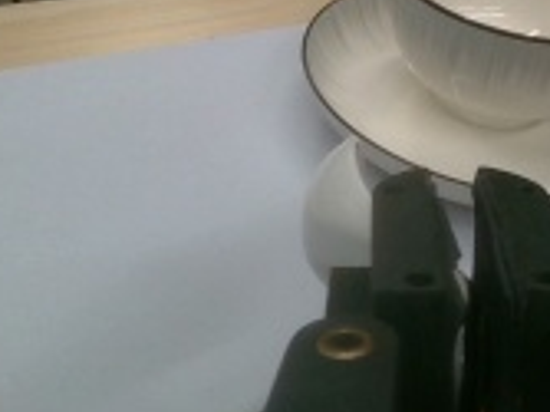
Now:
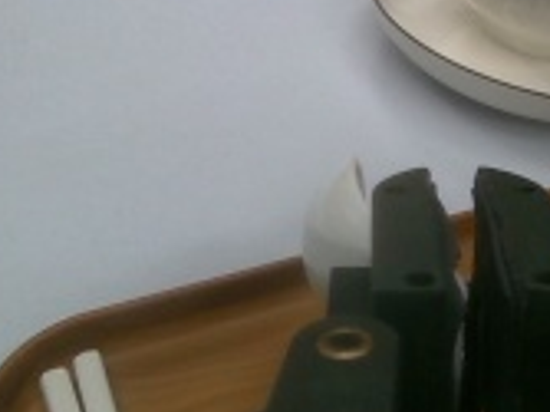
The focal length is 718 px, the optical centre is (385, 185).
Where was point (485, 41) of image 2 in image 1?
[435, 110]
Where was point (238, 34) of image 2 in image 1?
[160, 121]
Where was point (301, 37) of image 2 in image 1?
[231, 119]
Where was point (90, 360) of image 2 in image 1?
out of view
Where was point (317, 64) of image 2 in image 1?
[250, 152]
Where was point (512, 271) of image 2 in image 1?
on the gripper
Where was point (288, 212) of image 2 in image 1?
[216, 355]
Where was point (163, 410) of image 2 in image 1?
out of view
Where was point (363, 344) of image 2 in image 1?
on the gripper
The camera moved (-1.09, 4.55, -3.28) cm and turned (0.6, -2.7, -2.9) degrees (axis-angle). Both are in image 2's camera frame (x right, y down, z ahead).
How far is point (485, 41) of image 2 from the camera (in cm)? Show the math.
Match in image 1: (435, 110)
Lens distortion: small
Without the rotation = (435, 110) rotated by (-0.6, 2.7, 2.9) degrees = (473, 121)
Parallax in y = 121 - 41 = 80 px
Pixels from centre = 121 - 185 = -64 px
Depth = (focal length * move down - pixels from centre * move ahead) / parallax = (718 * 4.55 - (-64) * (-3.28)) / 80 = (3266.9 - 209.92) / 80 = 3056.98 / 80 = 38.2 cm
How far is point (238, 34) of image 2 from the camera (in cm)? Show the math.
Match in image 1: (160, 121)
Lens distortion: small
Without the rotation = (160, 121) rotated by (-0.6, 2.7, 2.9) degrees = (200, 119)
Parallax in y = 119 - 34 = 85 px
Pixels from centre = 119 - 185 = -66 px
Depth = (focal length * move down - pixels from centre * move ahead) / parallax = (718 * 4.55 - (-66) * (-3.28)) / 85 = (3266.9 - 216.48) / 85 = 3050.42 / 85 = 35.9 cm
